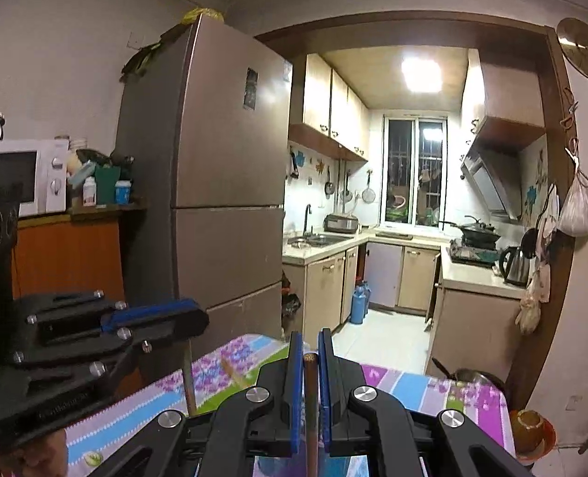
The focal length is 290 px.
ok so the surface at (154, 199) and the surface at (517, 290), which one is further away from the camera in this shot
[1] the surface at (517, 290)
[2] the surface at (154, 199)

1

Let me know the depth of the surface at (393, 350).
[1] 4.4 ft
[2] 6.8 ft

2

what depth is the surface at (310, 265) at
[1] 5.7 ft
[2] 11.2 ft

1

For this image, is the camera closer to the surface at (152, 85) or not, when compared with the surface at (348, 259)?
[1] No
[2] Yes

2

